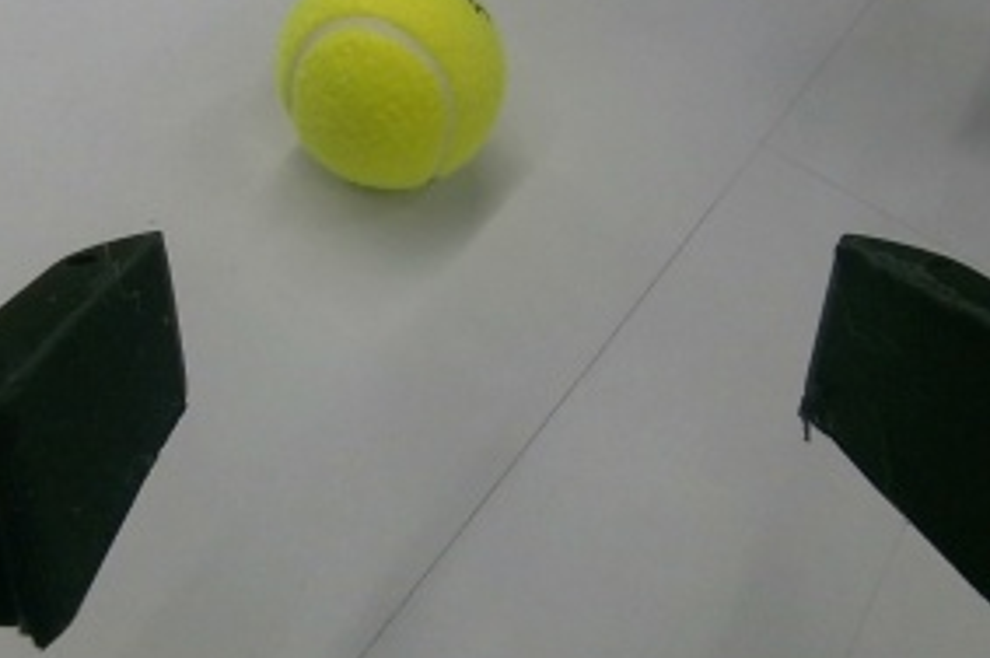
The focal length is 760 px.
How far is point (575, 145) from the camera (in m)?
0.264
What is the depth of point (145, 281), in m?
0.090
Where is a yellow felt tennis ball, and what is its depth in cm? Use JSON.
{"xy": [390, 47], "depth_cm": 19.7}
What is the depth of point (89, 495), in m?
0.078
